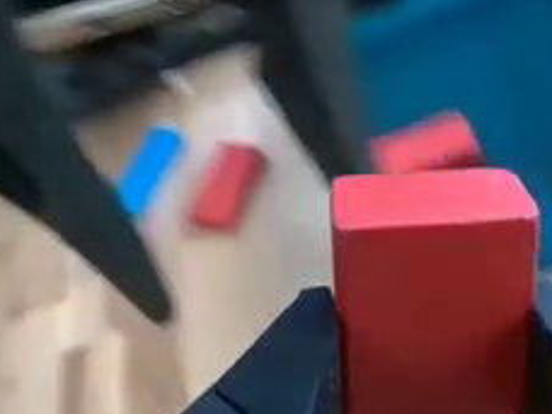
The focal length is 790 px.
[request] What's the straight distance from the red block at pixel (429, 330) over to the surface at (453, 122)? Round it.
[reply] roughly 38 cm
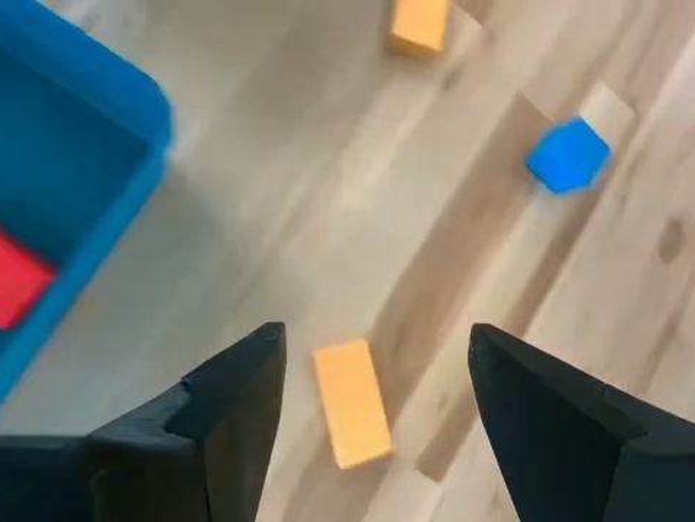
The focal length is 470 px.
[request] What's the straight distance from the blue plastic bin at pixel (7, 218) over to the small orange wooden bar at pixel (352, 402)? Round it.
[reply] roughly 19 cm
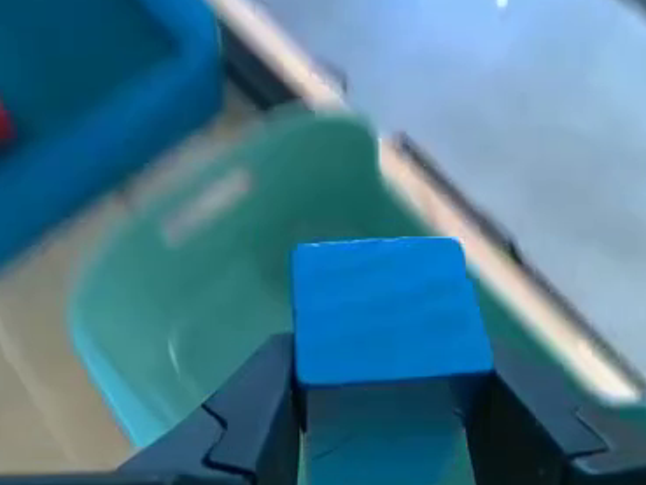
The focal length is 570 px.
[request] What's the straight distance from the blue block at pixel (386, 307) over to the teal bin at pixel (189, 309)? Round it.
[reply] roughly 20 cm
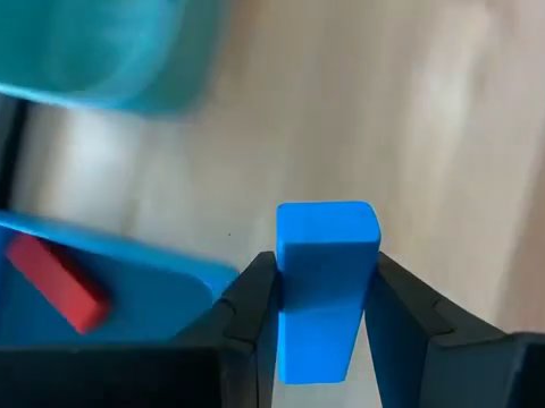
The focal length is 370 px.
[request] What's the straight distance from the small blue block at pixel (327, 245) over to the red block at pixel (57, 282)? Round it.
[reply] roughly 22 cm
